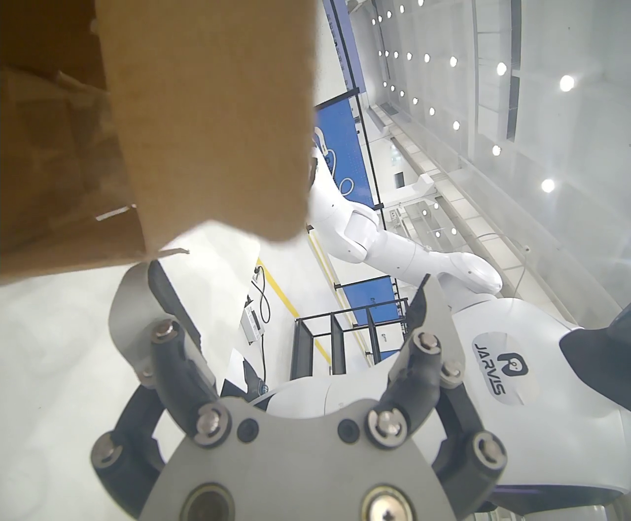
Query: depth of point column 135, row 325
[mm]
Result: ~75 millimetres
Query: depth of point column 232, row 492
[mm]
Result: ~47 millimetres
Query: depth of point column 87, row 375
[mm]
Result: ~245 millimetres
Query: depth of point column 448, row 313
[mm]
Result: ~96 millimetres
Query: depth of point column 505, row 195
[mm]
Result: ~4111 millimetres
